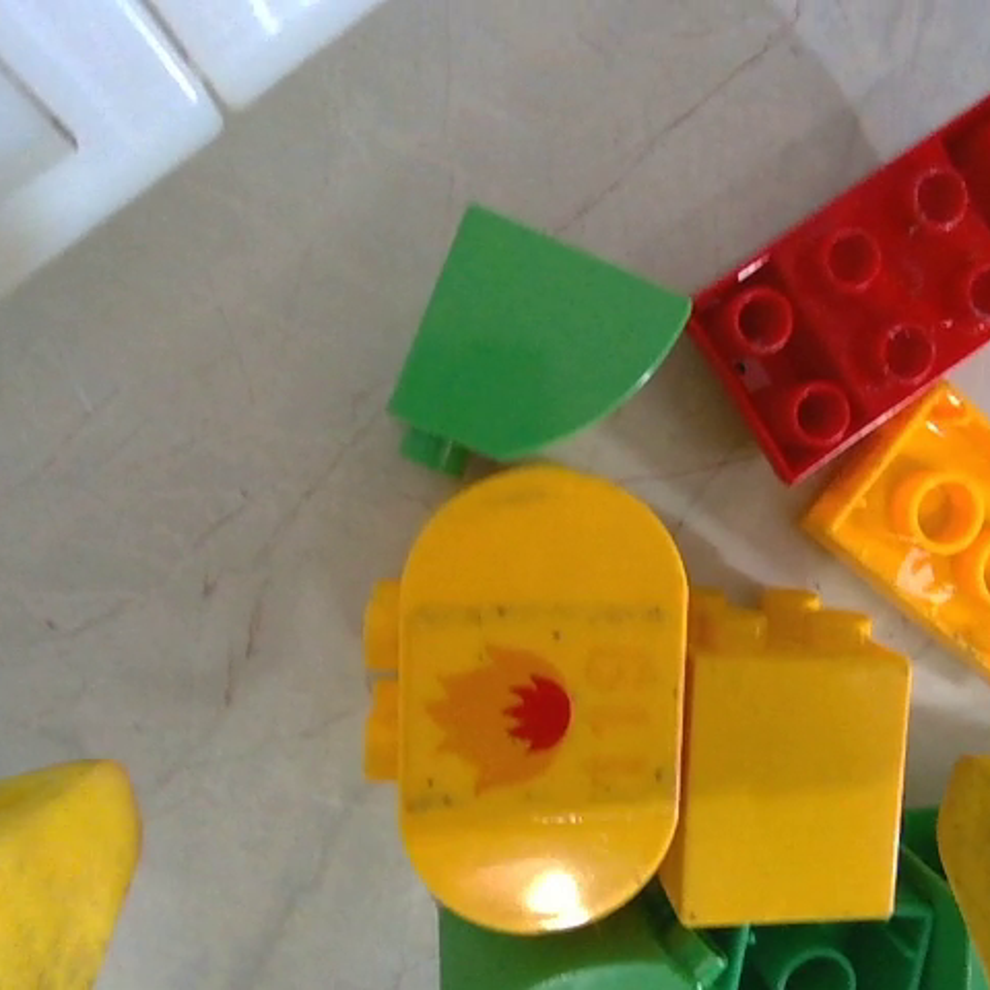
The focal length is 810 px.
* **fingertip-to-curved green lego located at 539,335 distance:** 2.2 in
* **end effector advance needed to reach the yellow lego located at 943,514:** 2.0 in
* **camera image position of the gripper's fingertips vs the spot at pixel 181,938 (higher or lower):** higher
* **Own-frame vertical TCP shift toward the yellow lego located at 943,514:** up
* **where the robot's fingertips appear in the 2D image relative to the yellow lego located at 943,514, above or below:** below
